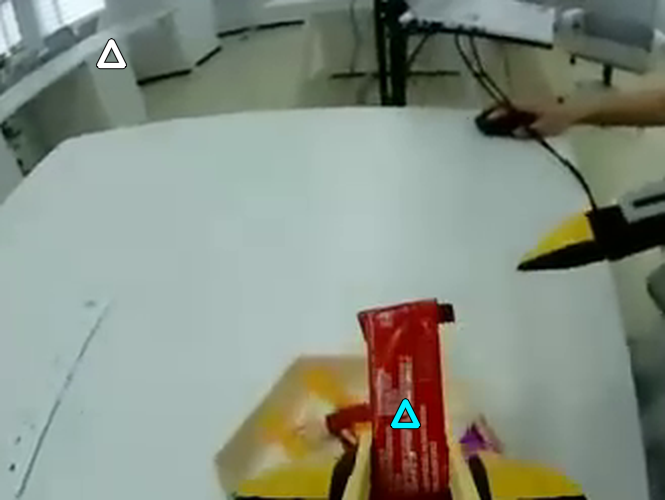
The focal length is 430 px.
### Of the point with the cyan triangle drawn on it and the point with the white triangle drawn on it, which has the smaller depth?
the point with the cyan triangle drawn on it

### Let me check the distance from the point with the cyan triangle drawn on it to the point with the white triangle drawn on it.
approximately 10.4 ft

